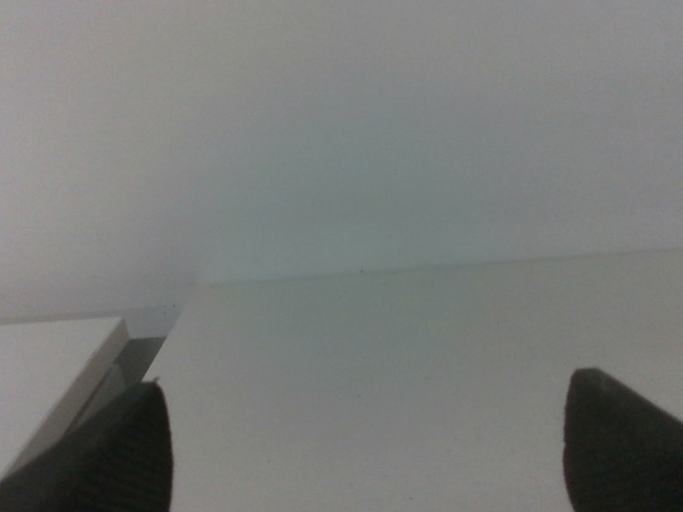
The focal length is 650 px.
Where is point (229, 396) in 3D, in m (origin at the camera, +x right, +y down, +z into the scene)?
(-0.083, 0.104, 0.481)

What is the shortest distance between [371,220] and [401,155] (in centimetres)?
7.3

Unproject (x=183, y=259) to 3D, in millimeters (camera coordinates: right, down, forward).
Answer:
(-163, 4, 673)

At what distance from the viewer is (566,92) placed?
1.927ft

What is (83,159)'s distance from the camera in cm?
63.0

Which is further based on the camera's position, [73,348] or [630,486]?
[73,348]

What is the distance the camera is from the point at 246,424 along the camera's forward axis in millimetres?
448

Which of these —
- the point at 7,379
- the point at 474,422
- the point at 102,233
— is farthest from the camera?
the point at 102,233

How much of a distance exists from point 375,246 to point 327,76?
17.5cm

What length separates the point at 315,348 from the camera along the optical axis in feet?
1.753

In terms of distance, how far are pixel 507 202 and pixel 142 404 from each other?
0.565m

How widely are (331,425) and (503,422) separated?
0.113 metres

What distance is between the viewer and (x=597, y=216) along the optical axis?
635mm

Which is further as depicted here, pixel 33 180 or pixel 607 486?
pixel 33 180

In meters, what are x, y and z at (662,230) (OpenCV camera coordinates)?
(0.315, -0.025, 0.639)

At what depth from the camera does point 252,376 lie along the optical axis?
1.657 ft

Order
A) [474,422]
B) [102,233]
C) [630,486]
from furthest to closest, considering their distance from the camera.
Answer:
[102,233] > [474,422] > [630,486]

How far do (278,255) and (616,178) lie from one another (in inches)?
13.32

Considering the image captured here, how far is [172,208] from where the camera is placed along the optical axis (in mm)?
649

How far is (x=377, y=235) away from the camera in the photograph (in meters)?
0.653

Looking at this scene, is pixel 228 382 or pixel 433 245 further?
pixel 433 245

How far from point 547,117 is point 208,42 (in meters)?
0.315

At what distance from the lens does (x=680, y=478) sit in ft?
0.267
